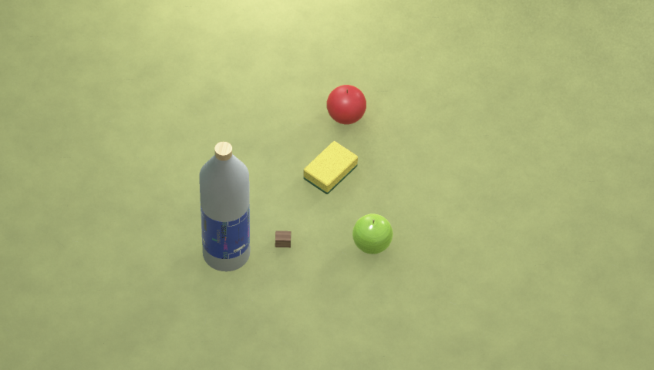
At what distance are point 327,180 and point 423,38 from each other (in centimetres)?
43.2

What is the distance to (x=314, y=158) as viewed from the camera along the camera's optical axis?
390.4cm

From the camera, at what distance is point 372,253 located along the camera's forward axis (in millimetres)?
3751

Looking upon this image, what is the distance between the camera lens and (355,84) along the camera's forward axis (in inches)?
158.18

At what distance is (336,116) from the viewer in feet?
12.852

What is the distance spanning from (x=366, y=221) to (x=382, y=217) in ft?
0.105

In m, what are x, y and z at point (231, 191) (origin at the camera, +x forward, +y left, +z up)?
(3.553, 0.166, -0.011)

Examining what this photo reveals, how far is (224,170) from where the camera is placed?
3534 millimetres

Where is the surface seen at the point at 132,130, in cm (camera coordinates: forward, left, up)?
(393.4, 37.7, 10.5)

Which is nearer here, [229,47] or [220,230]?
[220,230]

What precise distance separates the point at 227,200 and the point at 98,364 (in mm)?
375

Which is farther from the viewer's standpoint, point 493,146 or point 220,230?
point 493,146

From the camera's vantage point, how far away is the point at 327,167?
3852 millimetres

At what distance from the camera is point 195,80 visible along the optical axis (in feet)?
13.170

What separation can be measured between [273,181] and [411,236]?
0.944 feet

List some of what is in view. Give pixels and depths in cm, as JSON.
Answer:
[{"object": "bottle", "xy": [224, 210], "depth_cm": 358.9}, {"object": "sponge", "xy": [330, 167], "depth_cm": 385.3}]

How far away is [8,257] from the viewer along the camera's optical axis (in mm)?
3748
